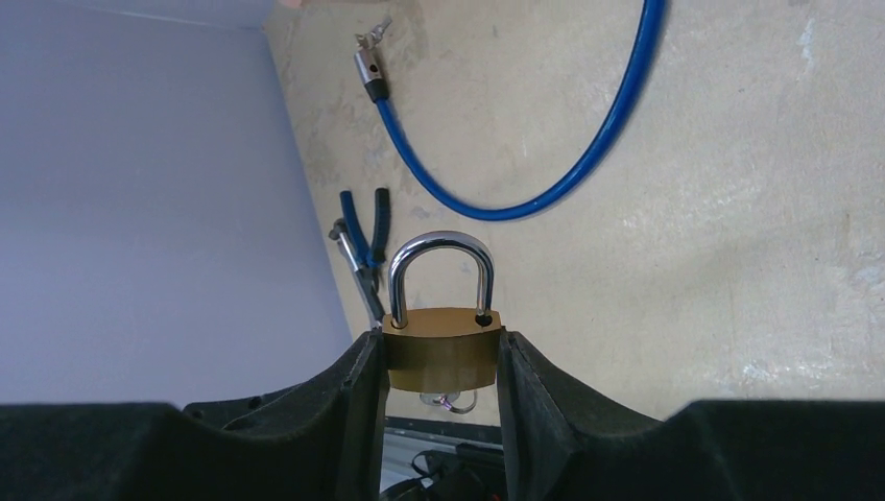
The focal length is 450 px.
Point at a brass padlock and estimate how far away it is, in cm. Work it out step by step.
Pixel: (440, 339)
Edge pixels: (428, 232), (450, 391)
Size in the image = √((450 − 428)² + (391 − 232)²) = 161 px
Actual size ≈ 5.4 cm
Depth = focal length × actual size / size in the image = 450 × 5.4 / 161 = 15.1 cm
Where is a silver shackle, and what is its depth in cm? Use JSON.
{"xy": [431, 240], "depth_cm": 15.0}
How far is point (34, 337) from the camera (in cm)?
55.1
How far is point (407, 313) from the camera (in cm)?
16.4
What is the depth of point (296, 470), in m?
0.064
